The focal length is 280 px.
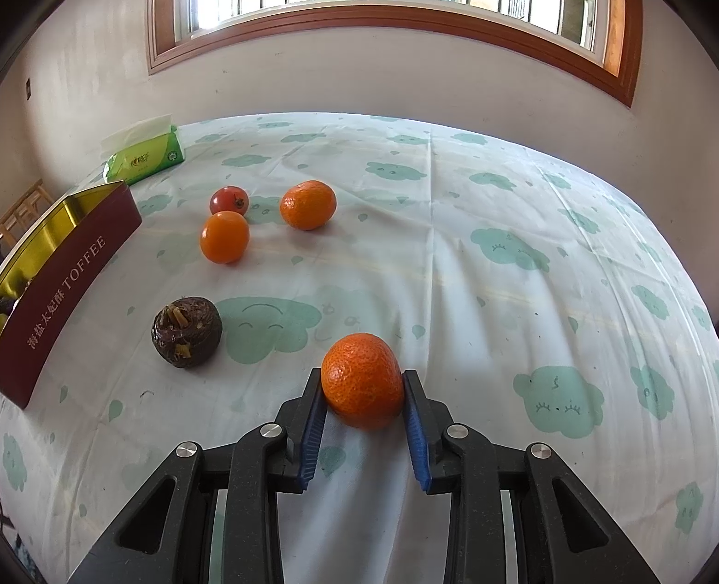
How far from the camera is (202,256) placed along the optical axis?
0.615ft

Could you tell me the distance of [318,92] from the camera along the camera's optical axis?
24.84 inches

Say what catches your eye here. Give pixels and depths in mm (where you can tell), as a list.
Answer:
- brown water chestnut (186, 331)
- table (500, 268): 184 mm
- red tomato (229, 200): 199 mm
- mandarin (362, 380): 95 mm

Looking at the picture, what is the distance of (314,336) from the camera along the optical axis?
0.145 meters

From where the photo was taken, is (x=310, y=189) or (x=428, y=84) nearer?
(x=310, y=189)

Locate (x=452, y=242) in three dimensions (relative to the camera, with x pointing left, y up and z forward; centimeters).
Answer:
(-6.9, 3.7, 20.1)

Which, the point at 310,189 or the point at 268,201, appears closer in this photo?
the point at 310,189

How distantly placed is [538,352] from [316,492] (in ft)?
0.453

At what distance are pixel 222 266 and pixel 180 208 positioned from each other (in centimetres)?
12.5

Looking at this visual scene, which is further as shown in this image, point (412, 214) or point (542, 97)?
point (542, 97)

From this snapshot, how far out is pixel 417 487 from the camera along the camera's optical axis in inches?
3.73

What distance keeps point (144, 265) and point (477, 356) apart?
0.813 feet

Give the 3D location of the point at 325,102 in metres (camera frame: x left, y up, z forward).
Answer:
(0.093, 0.520, 0.649)

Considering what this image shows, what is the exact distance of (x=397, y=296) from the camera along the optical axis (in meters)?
0.165

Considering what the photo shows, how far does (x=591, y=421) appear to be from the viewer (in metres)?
0.107

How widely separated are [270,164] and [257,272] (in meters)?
0.187

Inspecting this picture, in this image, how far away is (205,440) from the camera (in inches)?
4.09

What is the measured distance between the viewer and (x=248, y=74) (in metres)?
0.608
